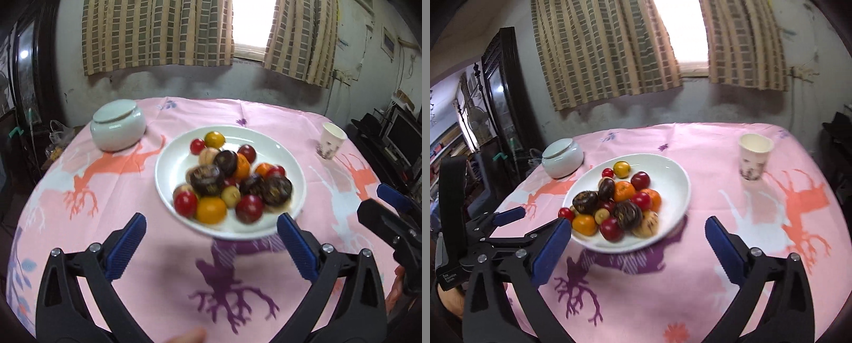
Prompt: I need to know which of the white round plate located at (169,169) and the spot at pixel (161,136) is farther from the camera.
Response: the spot at pixel (161,136)

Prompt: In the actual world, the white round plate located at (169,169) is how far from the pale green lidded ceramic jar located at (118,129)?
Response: 0.142 m

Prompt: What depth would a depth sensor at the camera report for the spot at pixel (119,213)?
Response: 0.211 m

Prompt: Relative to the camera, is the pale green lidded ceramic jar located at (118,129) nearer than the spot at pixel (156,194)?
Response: no

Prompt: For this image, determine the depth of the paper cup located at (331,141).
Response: 0.294 m

